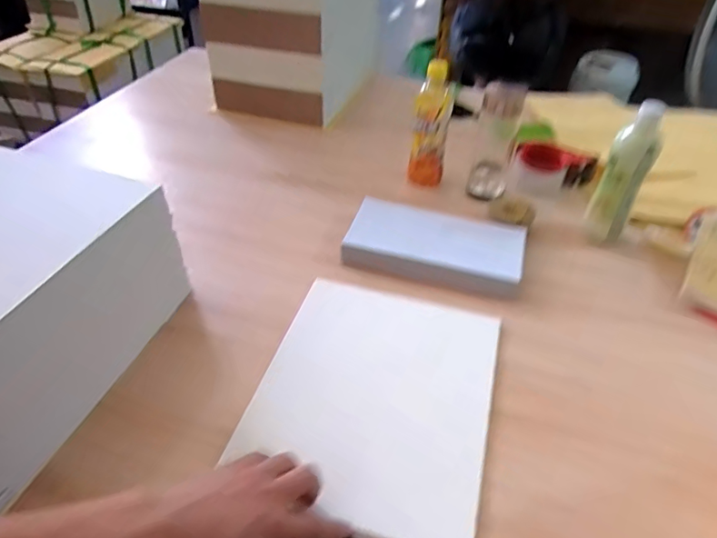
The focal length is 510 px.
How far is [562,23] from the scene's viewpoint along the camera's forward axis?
78.80 inches

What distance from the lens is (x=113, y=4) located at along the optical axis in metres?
2.293

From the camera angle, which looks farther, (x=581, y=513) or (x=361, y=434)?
(x=361, y=434)

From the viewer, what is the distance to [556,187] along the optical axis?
0.921 meters

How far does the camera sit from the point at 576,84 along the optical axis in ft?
7.576

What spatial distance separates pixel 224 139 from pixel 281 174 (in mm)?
186

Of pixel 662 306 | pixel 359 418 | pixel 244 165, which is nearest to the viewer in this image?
pixel 359 418

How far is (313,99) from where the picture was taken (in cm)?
127.4

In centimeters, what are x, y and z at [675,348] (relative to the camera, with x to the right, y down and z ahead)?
(40.1, 10.1, 64.0)

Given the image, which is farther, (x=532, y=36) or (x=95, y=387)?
(x=532, y=36)

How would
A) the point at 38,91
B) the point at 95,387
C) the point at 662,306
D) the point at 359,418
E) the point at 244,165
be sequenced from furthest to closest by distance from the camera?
the point at 38,91, the point at 244,165, the point at 662,306, the point at 359,418, the point at 95,387

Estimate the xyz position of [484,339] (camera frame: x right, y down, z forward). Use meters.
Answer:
(0.163, 0.091, 0.655)

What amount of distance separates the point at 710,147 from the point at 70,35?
2451 mm

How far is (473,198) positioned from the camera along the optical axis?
2.966 ft

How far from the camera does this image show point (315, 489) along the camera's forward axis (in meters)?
0.461

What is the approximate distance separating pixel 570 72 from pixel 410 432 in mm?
2329

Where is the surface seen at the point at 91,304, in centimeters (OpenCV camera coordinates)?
(-26.7, 3.6, 50.6)

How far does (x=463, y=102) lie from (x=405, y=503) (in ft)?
3.050

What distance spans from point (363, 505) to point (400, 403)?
124 millimetres

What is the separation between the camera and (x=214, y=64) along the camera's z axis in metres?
1.084

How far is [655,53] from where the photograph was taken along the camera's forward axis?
7.224 feet

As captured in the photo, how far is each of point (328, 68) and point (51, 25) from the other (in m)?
1.732
